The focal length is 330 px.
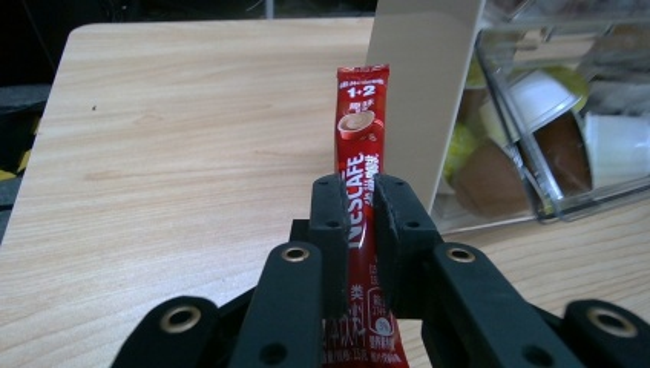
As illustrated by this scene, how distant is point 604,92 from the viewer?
235 mm

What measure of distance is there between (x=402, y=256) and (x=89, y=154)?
25.2cm

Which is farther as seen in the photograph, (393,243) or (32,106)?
(32,106)

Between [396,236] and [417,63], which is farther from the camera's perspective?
[417,63]

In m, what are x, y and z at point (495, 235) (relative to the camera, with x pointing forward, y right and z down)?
(0.235, 0.121, 0.036)

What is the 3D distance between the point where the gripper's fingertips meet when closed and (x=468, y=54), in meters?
0.10

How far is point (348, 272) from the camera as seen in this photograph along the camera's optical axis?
88 millimetres

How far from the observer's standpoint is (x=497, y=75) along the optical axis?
15.4 centimetres

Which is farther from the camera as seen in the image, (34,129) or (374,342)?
(34,129)

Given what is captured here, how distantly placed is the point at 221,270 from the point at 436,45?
0.573 feet

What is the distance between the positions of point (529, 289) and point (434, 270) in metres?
0.18

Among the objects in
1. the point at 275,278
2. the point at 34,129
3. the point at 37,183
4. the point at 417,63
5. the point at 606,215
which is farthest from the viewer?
the point at 34,129

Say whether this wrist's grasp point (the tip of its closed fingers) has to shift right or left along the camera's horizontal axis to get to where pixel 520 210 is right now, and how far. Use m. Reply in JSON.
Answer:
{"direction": "right", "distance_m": 0.083}

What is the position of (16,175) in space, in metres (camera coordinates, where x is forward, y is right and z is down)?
(0.907, -0.849, -0.024)

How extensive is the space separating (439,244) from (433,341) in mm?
21

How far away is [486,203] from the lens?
0.590 ft

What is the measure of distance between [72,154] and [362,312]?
252 millimetres

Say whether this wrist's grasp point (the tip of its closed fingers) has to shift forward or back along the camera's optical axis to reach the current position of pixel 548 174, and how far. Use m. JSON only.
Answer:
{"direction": "forward", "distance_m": 0.027}

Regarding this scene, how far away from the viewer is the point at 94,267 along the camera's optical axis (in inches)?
7.37

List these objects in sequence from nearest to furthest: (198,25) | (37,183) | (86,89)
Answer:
(37,183) < (86,89) < (198,25)

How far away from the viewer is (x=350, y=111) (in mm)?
128

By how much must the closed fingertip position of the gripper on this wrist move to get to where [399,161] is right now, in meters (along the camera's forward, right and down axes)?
(0.122, 0.043, -0.023)

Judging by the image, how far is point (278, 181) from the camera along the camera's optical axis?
0.800 ft

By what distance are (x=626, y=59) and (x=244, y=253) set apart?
0.30 m

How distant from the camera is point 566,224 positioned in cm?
24.8

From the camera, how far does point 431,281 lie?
7.3cm

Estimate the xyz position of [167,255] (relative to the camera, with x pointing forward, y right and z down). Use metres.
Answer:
(0.197, -0.094, 0.042)
